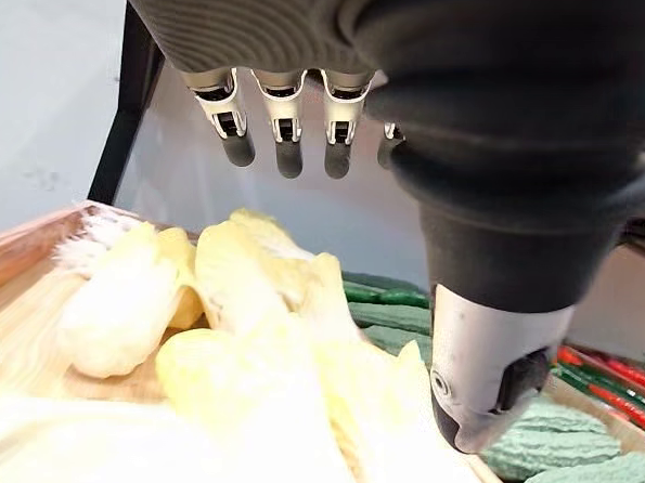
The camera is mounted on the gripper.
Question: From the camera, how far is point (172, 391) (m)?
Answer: 0.165 m

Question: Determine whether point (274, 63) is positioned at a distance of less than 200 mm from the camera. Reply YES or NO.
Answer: YES

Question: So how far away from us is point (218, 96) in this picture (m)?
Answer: 0.140 m

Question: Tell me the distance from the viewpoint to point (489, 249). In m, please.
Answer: 0.064 m

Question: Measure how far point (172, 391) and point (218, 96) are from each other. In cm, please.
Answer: 14.2 cm

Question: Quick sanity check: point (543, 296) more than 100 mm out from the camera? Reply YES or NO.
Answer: NO

